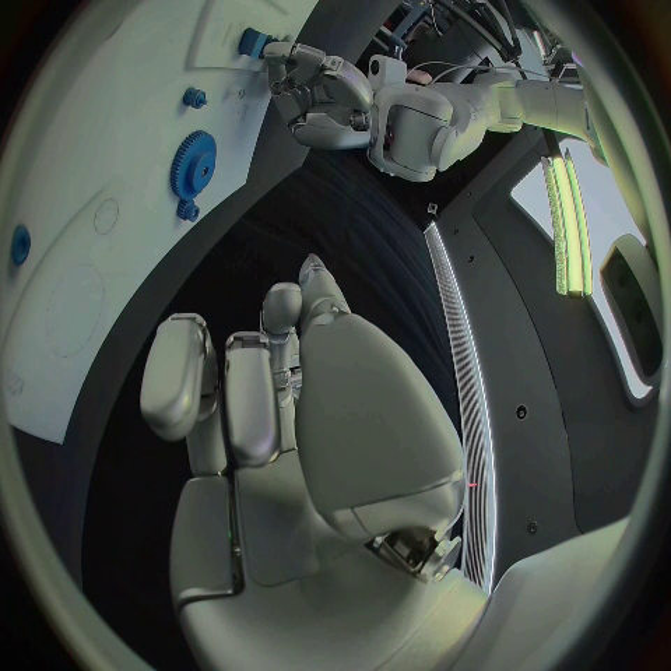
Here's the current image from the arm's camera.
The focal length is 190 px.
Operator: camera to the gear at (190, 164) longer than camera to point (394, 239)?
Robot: No
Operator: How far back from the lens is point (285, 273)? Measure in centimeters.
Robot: About 74.2 cm.
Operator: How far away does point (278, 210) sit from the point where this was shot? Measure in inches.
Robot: That's 34.1 in.
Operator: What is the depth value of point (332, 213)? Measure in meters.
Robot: Looks like 1.154 m.
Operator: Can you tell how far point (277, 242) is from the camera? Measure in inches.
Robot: Estimated at 30.6 in.
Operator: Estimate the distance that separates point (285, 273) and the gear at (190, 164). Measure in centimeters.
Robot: Roughly 62.7 cm.
